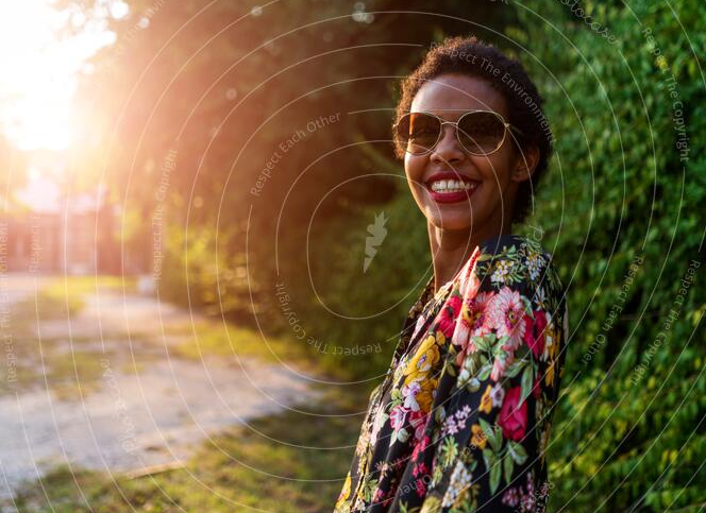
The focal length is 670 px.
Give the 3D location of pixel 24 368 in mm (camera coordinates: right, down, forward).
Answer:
(-3340, 1140, 6937)

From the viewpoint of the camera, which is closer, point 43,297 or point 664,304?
point 664,304

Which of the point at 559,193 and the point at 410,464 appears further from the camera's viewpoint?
the point at 559,193

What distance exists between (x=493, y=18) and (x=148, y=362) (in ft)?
19.6

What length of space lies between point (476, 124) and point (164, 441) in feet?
16.2

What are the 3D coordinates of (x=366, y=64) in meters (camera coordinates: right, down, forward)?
(0.14, -2.02, 7.13)

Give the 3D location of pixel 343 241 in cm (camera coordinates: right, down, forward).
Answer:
(-11, -19, 862)

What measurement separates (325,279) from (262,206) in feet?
4.31

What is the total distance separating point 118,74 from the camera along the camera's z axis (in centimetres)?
651

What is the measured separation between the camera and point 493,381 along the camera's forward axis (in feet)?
3.87

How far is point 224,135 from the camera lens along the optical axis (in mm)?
7377

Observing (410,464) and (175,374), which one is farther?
(175,374)

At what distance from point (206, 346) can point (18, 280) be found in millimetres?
9850

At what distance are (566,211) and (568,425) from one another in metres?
1.31

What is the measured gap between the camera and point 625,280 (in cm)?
336

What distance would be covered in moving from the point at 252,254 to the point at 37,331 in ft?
10.3

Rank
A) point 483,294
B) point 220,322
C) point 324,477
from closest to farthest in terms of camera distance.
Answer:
point 483,294 < point 324,477 < point 220,322

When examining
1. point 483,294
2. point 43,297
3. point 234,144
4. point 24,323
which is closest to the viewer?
point 483,294

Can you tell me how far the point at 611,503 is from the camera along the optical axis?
3348 mm

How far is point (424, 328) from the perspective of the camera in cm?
144

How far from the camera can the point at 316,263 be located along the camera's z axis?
916 centimetres

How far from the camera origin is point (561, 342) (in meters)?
1.35

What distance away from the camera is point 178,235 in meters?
13.1
